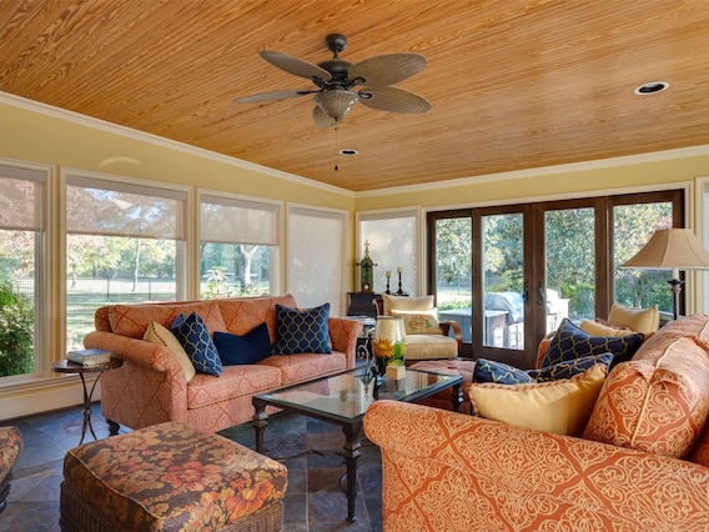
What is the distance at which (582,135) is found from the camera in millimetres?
4071

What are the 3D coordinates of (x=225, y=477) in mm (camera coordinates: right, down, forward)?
(-462, 754, 1576)

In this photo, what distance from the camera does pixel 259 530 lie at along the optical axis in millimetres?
1634

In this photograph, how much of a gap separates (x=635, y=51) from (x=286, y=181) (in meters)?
3.99

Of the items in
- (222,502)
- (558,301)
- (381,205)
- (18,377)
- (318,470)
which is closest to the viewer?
(222,502)

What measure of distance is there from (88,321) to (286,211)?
262 cm

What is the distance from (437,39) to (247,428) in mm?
2869

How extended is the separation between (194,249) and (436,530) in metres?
3.87

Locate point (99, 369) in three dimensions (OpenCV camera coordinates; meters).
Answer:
(-1.57, 0.63, 2.69)

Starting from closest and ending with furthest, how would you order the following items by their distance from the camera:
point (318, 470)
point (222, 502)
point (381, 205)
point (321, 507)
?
point (222, 502)
point (321, 507)
point (318, 470)
point (381, 205)

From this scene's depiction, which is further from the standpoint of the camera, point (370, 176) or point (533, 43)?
point (370, 176)

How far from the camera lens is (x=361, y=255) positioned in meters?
6.79

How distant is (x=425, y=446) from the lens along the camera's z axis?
1.42 metres

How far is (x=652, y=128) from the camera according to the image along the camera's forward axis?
3882mm

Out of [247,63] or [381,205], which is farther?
[381,205]

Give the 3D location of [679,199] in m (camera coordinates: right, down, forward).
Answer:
(3.27, -0.67, 4.63)

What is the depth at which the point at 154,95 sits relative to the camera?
3200mm

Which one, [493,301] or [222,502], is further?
[493,301]

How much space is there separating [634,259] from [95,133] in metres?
4.35

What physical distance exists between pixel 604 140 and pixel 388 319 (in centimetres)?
297

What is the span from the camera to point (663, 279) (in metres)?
4.78

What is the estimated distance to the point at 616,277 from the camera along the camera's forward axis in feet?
16.3

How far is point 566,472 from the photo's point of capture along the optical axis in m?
1.17
